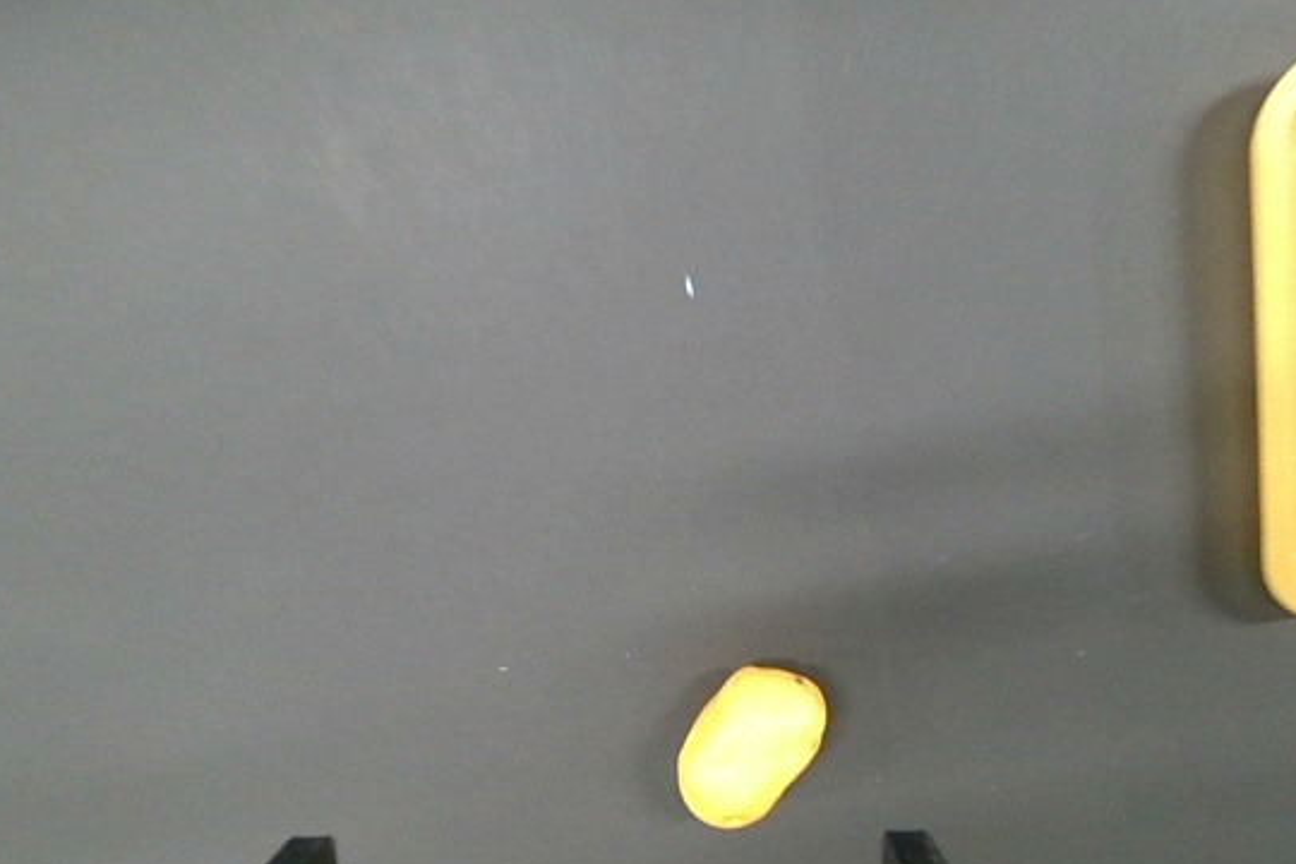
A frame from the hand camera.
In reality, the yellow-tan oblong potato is 2.2 inches wide.
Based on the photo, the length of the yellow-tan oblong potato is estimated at 3.6 inches.
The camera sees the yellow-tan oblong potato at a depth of 18.3 inches.
